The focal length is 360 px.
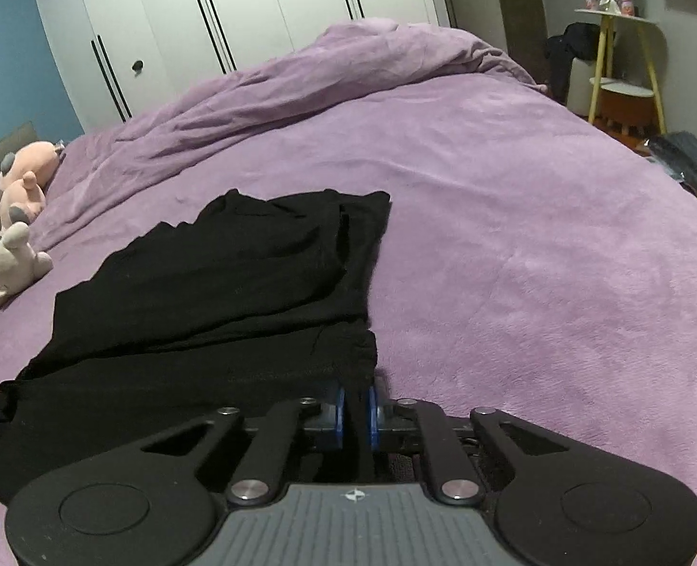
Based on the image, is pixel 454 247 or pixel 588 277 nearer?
pixel 588 277

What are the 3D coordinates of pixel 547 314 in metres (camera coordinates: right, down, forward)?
(0.109, 0.016, 0.173)

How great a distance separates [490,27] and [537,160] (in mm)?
3656

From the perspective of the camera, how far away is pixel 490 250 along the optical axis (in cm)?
23.1

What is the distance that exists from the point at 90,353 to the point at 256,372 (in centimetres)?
20.3

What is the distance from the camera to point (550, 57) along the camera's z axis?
1602 millimetres

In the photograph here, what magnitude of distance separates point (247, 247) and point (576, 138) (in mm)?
387

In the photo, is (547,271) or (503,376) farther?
(547,271)

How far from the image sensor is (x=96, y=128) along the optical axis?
6.050 feet

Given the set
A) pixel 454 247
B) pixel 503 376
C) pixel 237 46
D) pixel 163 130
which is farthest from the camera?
pixel 237 46

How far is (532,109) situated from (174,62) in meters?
2.097

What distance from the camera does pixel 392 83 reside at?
73.6 cm

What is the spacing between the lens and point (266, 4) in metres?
1.499

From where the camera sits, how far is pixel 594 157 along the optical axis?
0.294 metres

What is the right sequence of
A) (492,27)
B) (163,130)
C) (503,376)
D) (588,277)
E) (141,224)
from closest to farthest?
(503,376) < (588,277) < (141,224) < (163,130) < (492,27)

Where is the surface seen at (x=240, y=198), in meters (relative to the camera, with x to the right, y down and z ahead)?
(-0.128, -0.101, 0.402)

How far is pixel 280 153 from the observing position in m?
0.549

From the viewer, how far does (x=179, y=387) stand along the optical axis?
183 millimetres

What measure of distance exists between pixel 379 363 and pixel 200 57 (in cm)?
221.4

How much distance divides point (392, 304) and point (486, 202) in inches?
5.24

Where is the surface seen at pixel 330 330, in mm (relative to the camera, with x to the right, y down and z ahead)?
(-11, 28, 210)

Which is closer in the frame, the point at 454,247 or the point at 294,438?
the point at 294,438

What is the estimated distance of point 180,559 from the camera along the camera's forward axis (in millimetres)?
35
